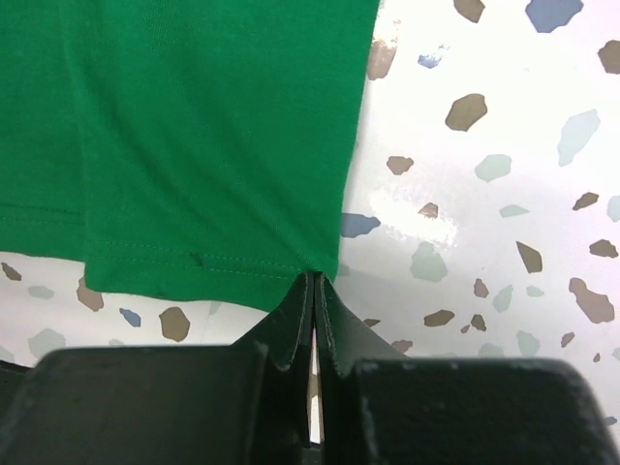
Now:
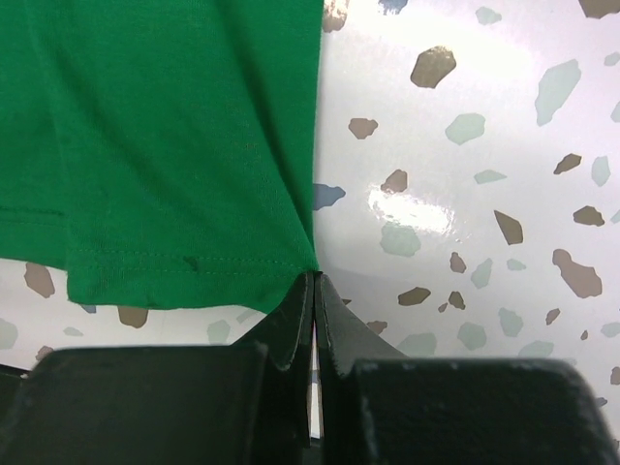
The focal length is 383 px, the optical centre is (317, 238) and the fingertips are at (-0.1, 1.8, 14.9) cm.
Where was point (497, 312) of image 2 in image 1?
[515, 334]
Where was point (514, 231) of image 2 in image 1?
[535, 260]
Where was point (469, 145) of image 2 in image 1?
[496, 183]
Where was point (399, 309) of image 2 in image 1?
[425, 330]
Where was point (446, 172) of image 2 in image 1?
[473, 206]
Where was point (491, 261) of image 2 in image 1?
[512, 287]
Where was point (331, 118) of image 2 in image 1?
[371, 156]
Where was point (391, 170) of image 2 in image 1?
[424, 202]
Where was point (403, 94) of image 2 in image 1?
[438, 136]
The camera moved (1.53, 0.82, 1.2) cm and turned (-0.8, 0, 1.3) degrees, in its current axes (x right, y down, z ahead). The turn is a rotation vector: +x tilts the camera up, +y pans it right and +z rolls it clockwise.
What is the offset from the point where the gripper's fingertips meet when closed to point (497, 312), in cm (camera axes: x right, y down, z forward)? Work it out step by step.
Same point in image 1: (515, 334)
Lens distortion: small, but there's too little parallax to triangulate reliably
Depth ≈ 16.6 cm
Right of the camera = (x - centre x) * depth / focal length = (497 - 317) * 16.6 / 383 = 7.8 cm
Down from the camera = (y - centre y) * depth / focal length = (312 - 238) * 16.6 / 383 = 3.2 cm
From the fingertips = (right, down, depth) - fingertips = (7.8, 3.2, 16.6) - (-0.1, 1.8, 14.9) = (7.9, 1.4, 1.7) cm
Is that point where the fingertips would close? no
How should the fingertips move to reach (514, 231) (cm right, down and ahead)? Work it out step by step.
Same point in image 1: (535, 260)
Lens distortion: small
With the camera's turn undone = (535, 260) rotated by (0.8, 0, -1.3) degrees = (535, 250)
Shift in x = 535 - 514 = 21 px
Pixels from centre = 535 - 317 = 218 px
Depth = (focal length * move right - pixels from centre * move ahead) / shift = (383 * 1.53 - 218 * 1.2) / 21 = (585.99 - 261.6) / 21 = 324.39 / 21 = 15.4 cm
Right of the camera = (x - centre x) * depth / focal length = (514 - 317) * 15.4 / 383 = 7.9 cm
Down from the camera = (y - centre y) * depth / focal length = (231 - 238) * 15.4 / 383 = -0.3 cm
From the fingertips = (right, down, depth) - fingertips = (7.9, -0.3, 15.4) - (-0.1, 1.8, 14.9) = (8.0, -2.1, 0.5) cm
Is that point where the fingertips would close? no
